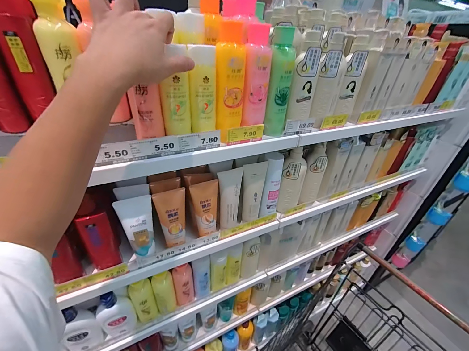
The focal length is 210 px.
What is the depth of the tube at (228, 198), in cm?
58.3
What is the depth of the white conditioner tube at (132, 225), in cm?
49.8
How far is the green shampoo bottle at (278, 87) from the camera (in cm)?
47.0
